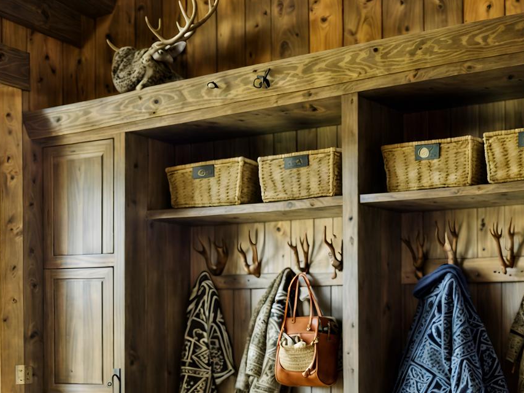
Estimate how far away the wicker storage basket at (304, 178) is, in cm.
322.5
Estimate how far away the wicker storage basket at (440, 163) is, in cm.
293.0
